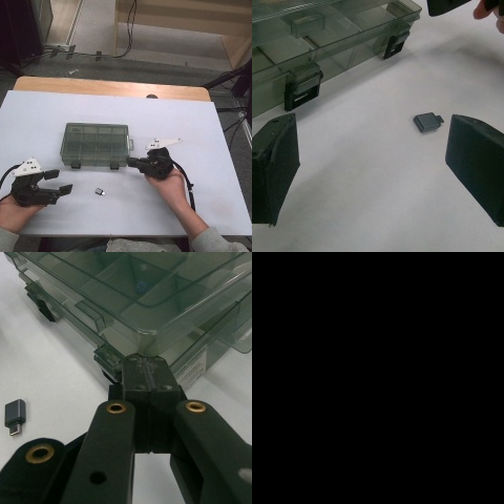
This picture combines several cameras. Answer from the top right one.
Measure the width of the little adapter at pixel x=428, y=123 from the image. (Unit: centimetres)
Answer: ~1.4 centimetres
Tell me the distance between the camera and the little adapter at pixel x=428, y=123. (Unit: centimetres)
Answer: ~18.7 centimetres
